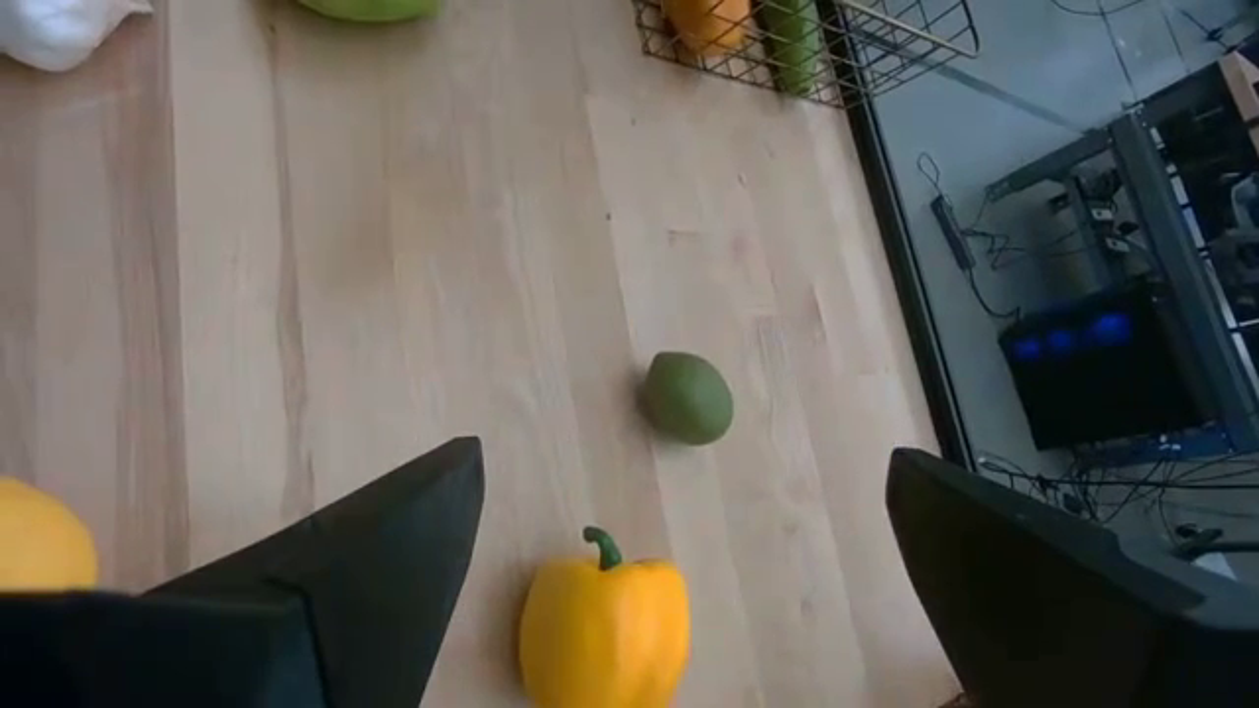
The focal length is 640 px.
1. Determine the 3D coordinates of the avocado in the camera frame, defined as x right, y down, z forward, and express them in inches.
[1.2, 0.9, 14.5]
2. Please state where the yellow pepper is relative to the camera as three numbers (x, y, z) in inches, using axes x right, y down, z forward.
[-0.5, 4.5, 10.7]
